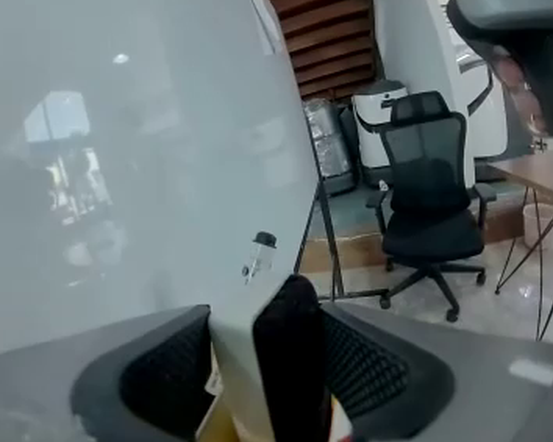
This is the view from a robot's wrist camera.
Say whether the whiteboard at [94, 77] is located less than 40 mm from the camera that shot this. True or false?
false

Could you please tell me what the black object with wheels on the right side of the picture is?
An office chair

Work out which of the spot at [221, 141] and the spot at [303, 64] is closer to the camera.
spot at [221, 141]

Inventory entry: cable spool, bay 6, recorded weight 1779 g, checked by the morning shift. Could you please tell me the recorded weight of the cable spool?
The recorded weight of the cable spool is 1779 g.

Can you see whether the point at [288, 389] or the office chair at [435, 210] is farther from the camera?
office chair

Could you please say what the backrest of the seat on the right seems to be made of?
It seems to be made of black mesh fabric.

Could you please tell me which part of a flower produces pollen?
The anther

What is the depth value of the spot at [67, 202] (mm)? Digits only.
93

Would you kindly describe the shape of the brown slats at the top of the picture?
Long and narrow

